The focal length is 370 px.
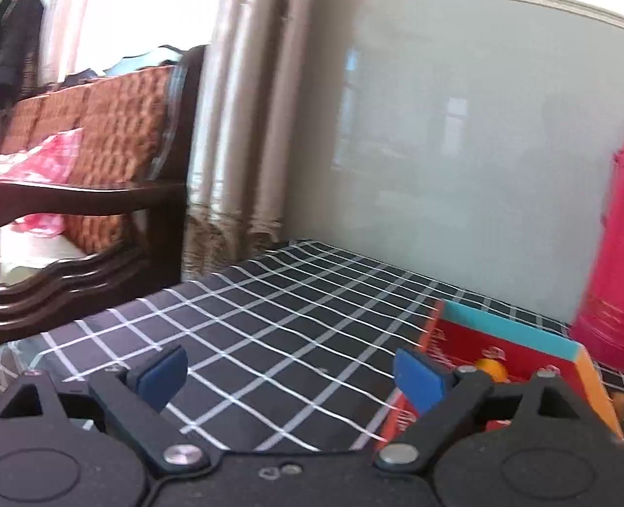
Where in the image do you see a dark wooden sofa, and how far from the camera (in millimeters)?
(56,205), 474 millimeters

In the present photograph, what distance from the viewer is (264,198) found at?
65.6cm

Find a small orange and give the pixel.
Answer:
[493, 368]

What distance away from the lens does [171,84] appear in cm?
68.2

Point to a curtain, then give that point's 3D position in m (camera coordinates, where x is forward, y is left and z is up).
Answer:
(243, 102), at (0.582, 0.115, 0.258)

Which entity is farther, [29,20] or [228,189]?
[29,20]

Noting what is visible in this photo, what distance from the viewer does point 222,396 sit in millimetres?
244

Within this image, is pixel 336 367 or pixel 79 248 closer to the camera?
pixel 336 367

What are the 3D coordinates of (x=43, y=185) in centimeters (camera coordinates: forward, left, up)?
(44.7, 40.9, 10.8)

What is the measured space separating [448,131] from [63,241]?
33.53 inches

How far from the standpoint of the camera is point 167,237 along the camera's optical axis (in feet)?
2.334

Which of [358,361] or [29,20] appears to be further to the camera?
[29,20]

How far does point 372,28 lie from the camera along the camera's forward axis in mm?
589

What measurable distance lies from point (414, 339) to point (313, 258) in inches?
9.82

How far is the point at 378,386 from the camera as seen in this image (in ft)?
0.928

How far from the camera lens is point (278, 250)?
1.937 feet

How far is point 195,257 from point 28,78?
1.602m

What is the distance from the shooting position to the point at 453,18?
1.684 ft

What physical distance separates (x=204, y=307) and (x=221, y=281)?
7.3 cm

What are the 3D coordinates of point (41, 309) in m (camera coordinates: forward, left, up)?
(0.503, 0.466, -0.094)
